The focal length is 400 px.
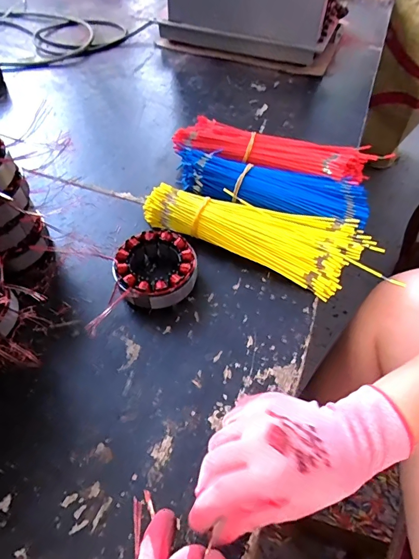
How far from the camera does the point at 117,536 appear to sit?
0.30 metres

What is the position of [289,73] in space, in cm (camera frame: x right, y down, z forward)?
(15.1, -39.0, 75.6)

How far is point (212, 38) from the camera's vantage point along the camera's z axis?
77.6 cm

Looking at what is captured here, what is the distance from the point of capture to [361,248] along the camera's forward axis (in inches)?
17.51

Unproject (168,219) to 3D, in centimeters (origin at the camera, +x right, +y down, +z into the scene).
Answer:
(-4.9, -7.1, 47.5)

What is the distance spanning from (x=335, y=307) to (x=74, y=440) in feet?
2.88

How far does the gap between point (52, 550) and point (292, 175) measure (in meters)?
0.46

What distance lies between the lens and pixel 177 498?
319 millimetres

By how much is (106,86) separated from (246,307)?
1.753 ft

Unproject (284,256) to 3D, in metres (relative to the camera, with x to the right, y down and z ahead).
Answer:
(0.084, -0.025, 0.444)

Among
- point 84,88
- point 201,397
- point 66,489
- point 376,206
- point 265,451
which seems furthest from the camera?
point 376,206

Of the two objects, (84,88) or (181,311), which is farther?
(84,88)

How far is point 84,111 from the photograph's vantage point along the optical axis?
26.41 inches

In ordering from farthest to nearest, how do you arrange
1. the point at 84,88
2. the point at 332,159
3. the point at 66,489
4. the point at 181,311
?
1. the point at 84,88
2. the point at 332,159
3. the point at 181,311
4. the point at 66,489

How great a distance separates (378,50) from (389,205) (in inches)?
24.62

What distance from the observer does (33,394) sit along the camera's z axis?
0.37 metres

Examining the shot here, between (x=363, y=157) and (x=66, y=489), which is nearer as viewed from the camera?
(x=66, y=489)

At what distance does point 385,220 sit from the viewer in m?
1.34

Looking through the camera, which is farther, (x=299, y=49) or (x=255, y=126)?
(x=299, y=49)

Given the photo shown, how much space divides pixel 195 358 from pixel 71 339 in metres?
0.13

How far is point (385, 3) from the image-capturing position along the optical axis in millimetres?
957

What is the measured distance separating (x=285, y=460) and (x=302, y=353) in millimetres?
165

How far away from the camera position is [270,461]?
0.798 ft
